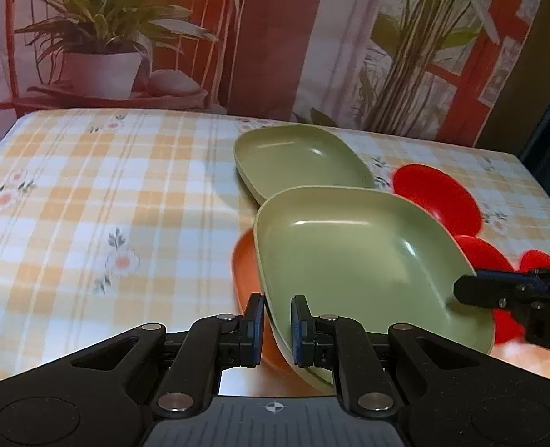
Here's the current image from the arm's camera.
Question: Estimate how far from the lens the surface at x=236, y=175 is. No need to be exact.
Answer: Around 389mm.

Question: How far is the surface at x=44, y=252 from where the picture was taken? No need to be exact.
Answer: Around 269mm.

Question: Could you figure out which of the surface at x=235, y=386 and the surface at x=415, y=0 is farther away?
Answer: The surface at x=415, y=0.

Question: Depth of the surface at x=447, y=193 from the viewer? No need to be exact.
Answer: Around 381mm.

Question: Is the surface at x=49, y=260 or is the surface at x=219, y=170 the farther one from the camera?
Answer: The surface at x=219, y=170.

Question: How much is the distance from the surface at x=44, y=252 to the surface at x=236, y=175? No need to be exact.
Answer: Around 229mm.

